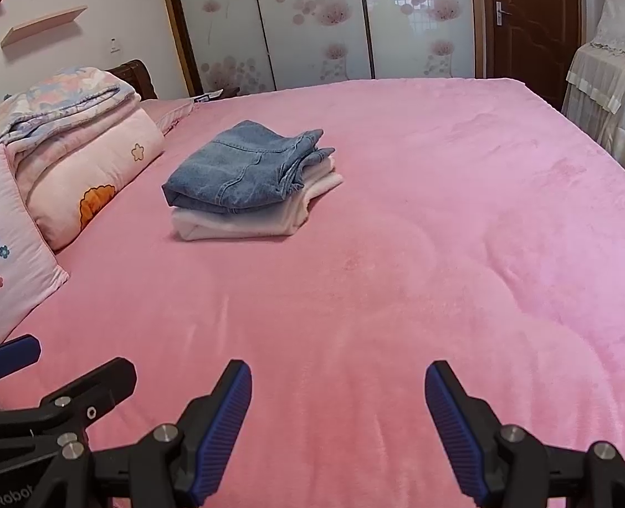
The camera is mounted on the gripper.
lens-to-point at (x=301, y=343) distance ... 40.3 centimetres
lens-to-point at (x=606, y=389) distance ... 25.4 centimetres
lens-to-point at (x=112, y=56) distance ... 151.7 centimetres
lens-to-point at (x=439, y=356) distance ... 34.7 centimetres
